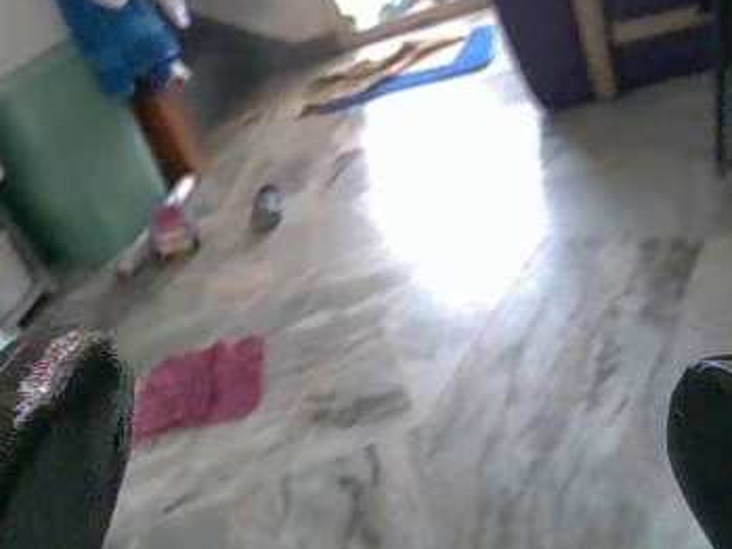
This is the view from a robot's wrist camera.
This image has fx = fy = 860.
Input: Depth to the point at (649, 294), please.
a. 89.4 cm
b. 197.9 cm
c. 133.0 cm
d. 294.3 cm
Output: c.
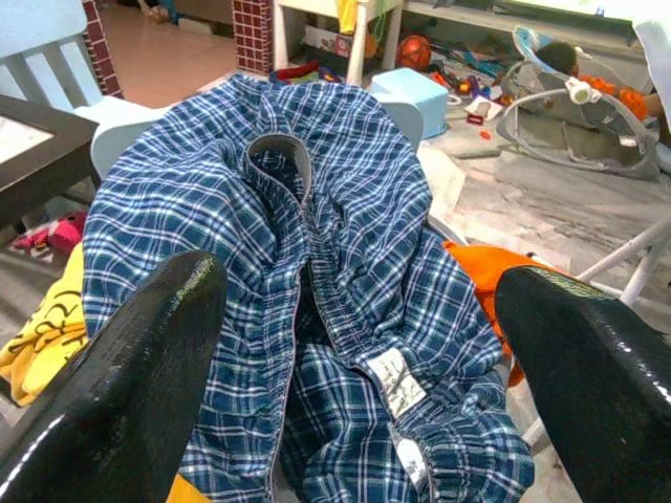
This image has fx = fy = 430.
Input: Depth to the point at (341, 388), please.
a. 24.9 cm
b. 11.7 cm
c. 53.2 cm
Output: a.
